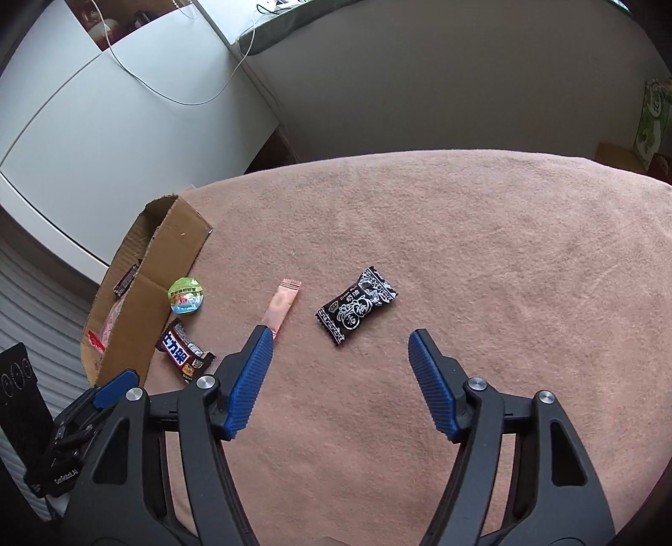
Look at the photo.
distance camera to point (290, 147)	797 millimetres
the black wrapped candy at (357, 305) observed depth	156 millimetres
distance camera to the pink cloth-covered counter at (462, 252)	153 millimetres
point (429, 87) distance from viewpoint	470 millimetres
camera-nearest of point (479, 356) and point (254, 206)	point (479, 356)
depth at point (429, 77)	446 millimetres
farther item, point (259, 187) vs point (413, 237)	point (259, 187)
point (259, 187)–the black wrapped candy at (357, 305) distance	207 millimetres
